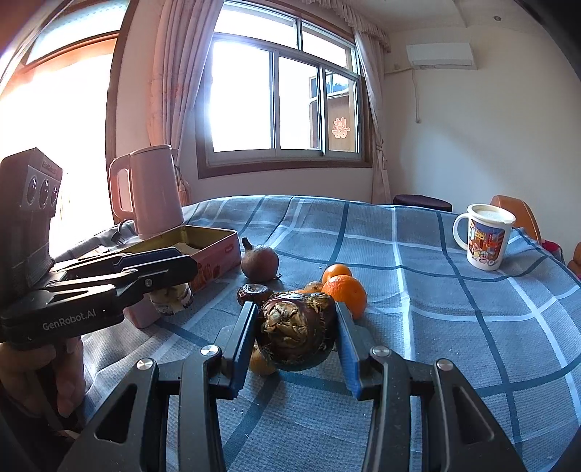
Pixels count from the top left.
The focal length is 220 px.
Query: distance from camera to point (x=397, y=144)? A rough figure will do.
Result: Looks like 218 cm.
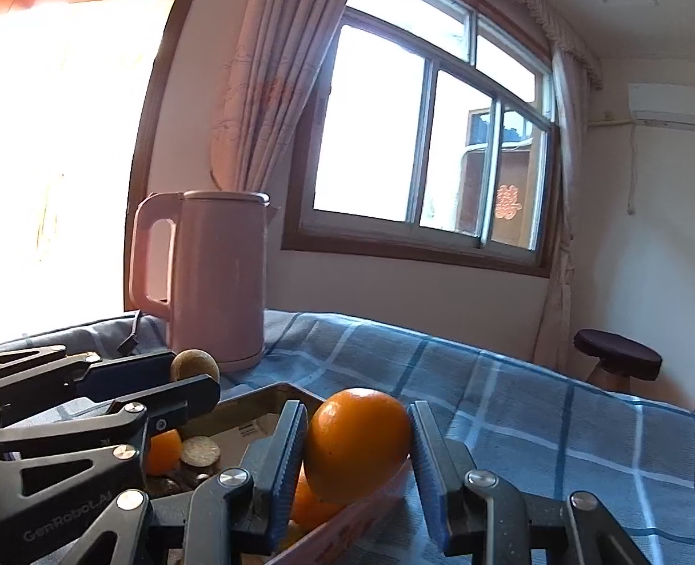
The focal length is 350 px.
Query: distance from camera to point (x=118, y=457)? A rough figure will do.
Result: Looks like 8 cm.
